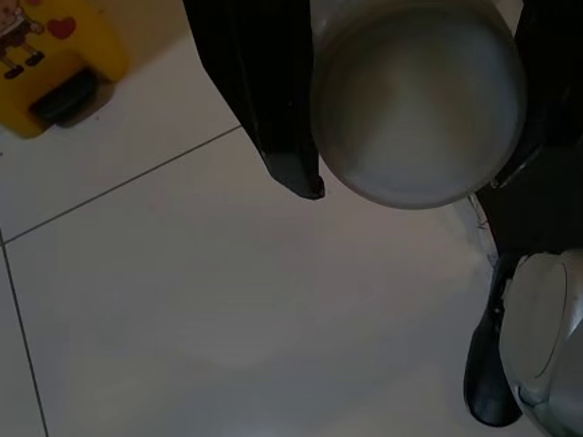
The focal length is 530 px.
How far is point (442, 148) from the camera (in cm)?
9.2
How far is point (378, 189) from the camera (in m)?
0.10
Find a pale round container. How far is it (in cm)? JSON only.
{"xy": [418, 82], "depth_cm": 8.5}
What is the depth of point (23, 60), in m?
0.60
